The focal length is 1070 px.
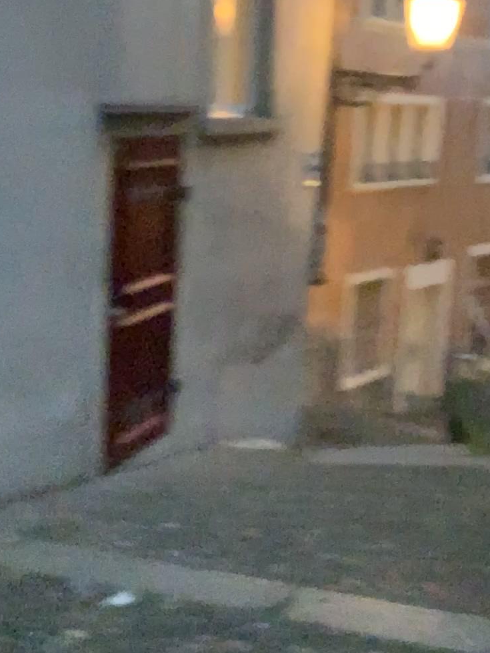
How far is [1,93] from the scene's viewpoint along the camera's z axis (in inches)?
178

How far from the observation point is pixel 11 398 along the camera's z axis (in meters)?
4.91

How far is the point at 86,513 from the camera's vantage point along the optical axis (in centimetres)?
492

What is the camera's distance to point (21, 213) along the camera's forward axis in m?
4.82

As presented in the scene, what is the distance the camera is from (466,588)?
444 centimetres

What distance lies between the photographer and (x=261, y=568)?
4.51 m
